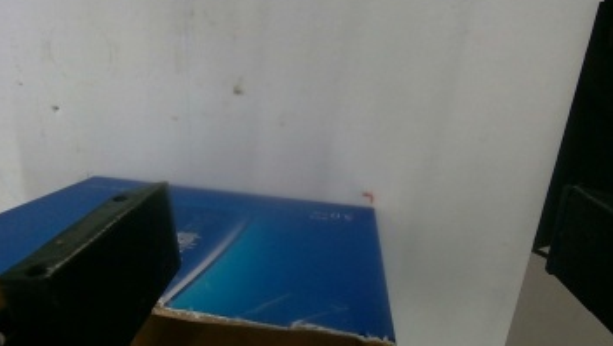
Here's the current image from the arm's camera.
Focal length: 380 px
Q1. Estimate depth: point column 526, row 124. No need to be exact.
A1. Looks like 0.29 metres.

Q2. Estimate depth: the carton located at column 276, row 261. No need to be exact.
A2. Looks like 0.22 metres.

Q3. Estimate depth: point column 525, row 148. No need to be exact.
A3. Looks like 0.29 metres.

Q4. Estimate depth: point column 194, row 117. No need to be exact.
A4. Looks like 0.31 metres.

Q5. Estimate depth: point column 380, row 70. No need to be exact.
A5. Looks like 0.29 metres.

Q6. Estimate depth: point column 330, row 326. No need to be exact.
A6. Looks like 0.17 metres.

